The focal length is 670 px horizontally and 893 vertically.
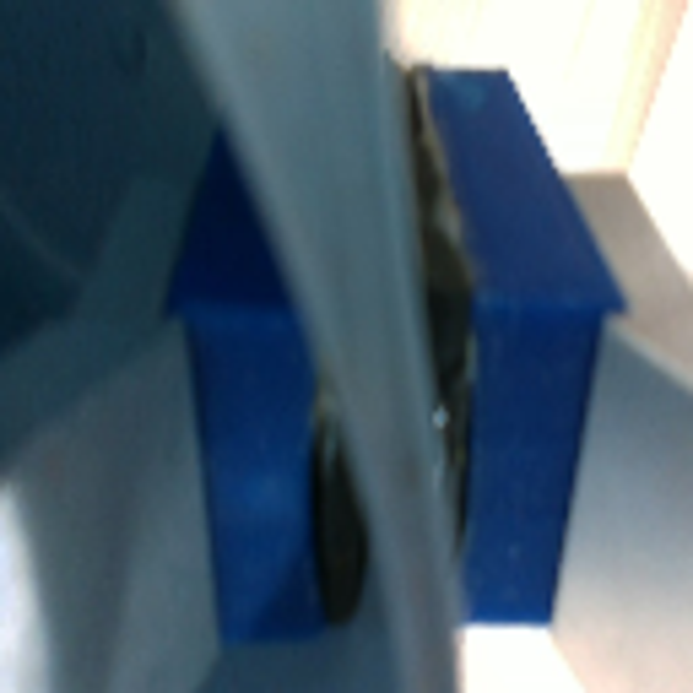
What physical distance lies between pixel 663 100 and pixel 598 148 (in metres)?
0.055

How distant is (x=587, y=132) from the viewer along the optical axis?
20.06 inches

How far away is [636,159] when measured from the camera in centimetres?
51.7

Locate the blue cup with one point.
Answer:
[527,354]

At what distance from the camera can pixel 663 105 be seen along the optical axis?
20.12 inches

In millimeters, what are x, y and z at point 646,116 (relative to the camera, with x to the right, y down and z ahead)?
(227, -130, 511)

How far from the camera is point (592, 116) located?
0.508m

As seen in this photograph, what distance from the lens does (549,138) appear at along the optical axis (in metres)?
0.508

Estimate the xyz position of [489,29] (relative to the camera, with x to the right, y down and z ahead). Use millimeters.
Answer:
(104, -172, 489)

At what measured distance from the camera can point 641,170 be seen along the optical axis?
0.518 meters

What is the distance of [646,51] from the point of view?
1.650 feet

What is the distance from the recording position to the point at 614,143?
1.683ft
